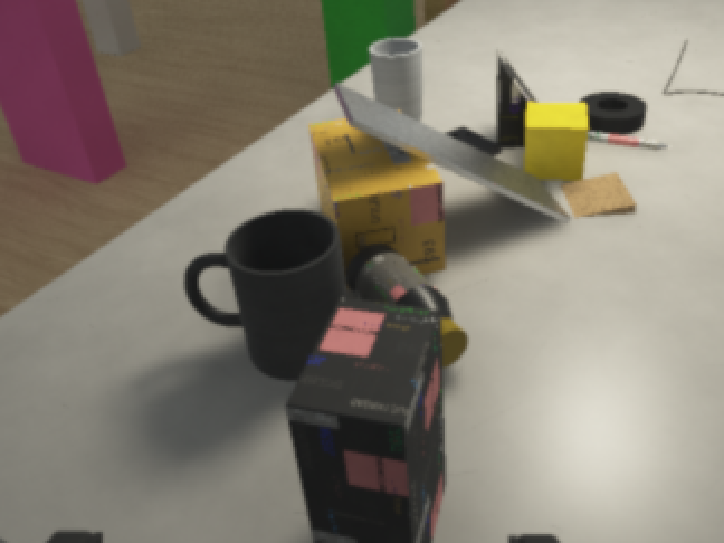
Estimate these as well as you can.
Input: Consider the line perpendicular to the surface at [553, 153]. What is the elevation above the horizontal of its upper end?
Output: ~0 deg
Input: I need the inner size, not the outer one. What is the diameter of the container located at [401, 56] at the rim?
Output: ~49 millimetres
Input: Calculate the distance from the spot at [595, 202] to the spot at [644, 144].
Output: ~120 millimetres
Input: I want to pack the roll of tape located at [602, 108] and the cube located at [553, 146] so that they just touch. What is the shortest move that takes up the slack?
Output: ~48 millimetres
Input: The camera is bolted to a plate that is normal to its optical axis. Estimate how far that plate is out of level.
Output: ~53 deg
